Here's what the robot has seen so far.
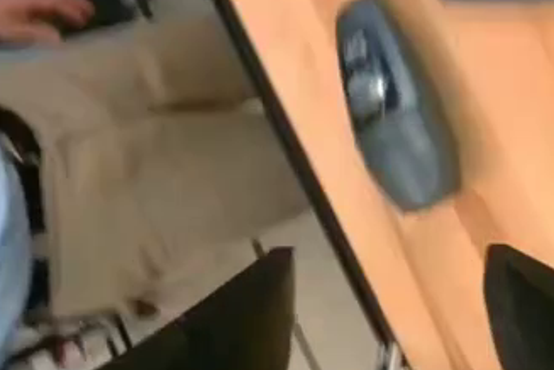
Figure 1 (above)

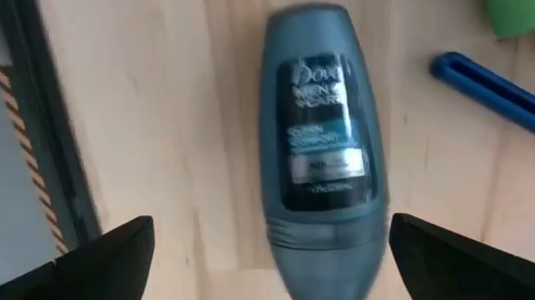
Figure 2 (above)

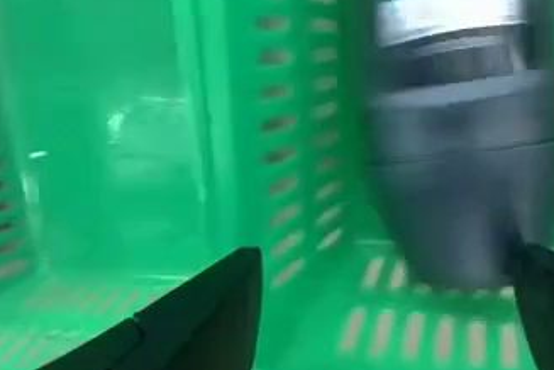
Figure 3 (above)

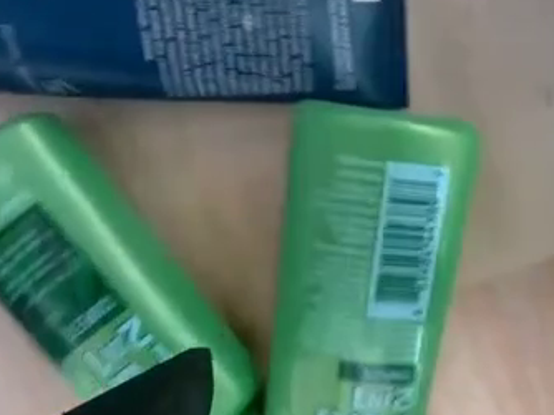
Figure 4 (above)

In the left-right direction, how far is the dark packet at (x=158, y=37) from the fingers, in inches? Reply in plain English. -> Probably 1.9 inches left.
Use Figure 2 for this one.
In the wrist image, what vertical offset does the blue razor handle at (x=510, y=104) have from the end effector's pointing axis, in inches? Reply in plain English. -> Target offset 1.4 inches up.
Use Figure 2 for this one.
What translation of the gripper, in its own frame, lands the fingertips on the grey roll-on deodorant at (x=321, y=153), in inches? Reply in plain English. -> 0.5 inches right, 0.9 inches up and 0.6 inches forward from the fingertips.
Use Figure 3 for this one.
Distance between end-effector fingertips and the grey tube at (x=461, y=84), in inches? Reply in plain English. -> About 1.6 inches.
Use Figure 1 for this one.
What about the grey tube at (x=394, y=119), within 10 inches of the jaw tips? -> yes
